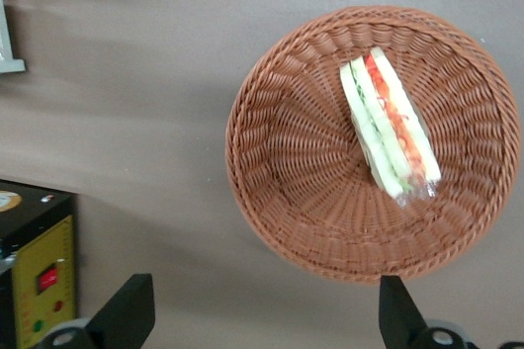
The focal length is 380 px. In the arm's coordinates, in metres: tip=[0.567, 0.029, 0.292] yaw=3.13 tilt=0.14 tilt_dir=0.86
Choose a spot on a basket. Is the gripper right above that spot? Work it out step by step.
Basket: pixel (310, 152)
Going straight down, the gripper lands at: (308, 138)
Offset right in the picture: about 0.003 m
Offset up in the picture: about -0.017 m
Picture right, in the arm's axes = (cos(yaw), sin(yaw)) = (cos(3.13), sin(3.13)) = (-1.000, 0.012)
Picture up, in the arm's axes = (-sin(yaw), cos(yaw)) = (-0.012, -1.000)
Move = offset right * picture right + offset up * picture up = 0.003 * (-1.000, 0.012) + (-0.017) * (-0.012, -1.000) = (-0.003, 0.017) m
Goal = tip + move = (0.567, 0.029) + (-0.003, 0.017) = (0.564, 0.046) m
Distance to move = sqrt((-0.003)^2 + 0.017^2) = 0.017 m
Lined up (within 0.02 m)? 0.017 < 0.02, so yes
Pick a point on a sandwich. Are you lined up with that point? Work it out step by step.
Sandwich: pixel (390, 123)
Going straight down, the gripper lands at: (308, 138)
Offset right in the picture: about 0.077 m
Offset up in the picture: about 0.033 m
Picture right, in the arm's axes = (cos(yaw), sin(yaw)) = (cos(3.13), sin(3.13)) = (-1.000, 0.012)
Picture up, in the arm's axes = (-sin(yaw), cos(yaw)) = (-0.012, -1.000)
Move = offset right * picture right + offset up * picture up = 0.077 * (-1.000, 0.012) + 0.033 * (-0.012, -1.000) = (-0.077, -0.032) m
Goal = tip + move = (0.567, 0.029) + (-0.077, -0.032) = (0.490, -0.003) m
Distance to move = sqrt((-0.077)^2 + (-0.032)^2) = 0.083 m
Lined up (within 0.02 m)? 0.083 >= 0.02, so no
